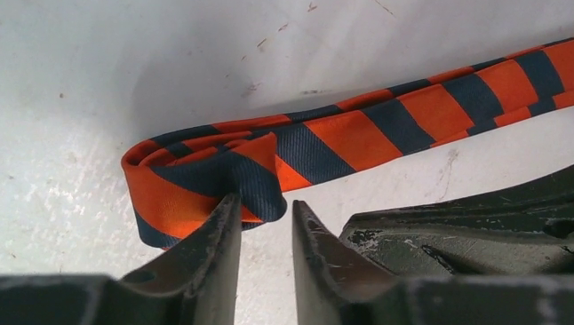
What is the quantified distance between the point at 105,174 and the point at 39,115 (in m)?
0.033

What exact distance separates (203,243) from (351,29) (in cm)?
12.6

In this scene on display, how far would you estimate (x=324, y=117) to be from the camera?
18.3cm

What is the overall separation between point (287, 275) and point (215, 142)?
4.32 inches

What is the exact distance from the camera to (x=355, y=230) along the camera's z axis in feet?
0.546

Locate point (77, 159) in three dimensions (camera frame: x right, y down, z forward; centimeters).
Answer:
(-8.3, -0.1, 14.7)

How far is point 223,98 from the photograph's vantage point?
164mm

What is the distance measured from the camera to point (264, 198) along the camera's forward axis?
149 mm

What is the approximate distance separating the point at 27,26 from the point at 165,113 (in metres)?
0.055

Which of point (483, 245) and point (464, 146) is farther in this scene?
point (464, 146)

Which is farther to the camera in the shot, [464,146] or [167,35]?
[464,146]

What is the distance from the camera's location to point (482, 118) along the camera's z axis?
0.752 ft

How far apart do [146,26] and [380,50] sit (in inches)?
4.37

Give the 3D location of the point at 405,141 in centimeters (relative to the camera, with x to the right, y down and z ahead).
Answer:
(6.3, -1.1, 20.8)

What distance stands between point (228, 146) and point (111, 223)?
0.064 meters

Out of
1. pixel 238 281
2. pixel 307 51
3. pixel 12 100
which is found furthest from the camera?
pixel 238 281

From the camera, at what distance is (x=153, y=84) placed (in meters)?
0.148

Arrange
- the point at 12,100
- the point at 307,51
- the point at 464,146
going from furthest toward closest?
the point at 464,146 → the point at 307,51 → the point at 12,100

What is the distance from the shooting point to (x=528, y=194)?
147 millimetres

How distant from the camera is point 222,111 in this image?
0.166 metres

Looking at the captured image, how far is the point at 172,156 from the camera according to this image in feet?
0.505

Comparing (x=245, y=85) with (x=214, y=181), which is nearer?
(x=214, y=181)

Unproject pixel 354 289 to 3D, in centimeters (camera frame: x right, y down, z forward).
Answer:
(1.2, 2.2, 6.7)
